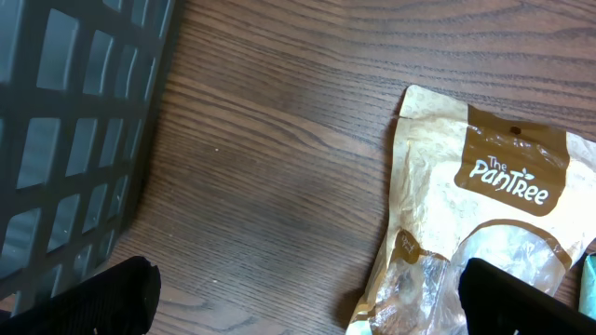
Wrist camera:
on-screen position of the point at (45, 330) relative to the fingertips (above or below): Below.
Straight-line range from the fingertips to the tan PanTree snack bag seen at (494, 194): 163 millimeters.
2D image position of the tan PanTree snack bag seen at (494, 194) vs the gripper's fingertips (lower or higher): Higher.
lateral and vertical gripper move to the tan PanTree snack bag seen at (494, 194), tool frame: 128 millimeters right and 29 millimeters down.
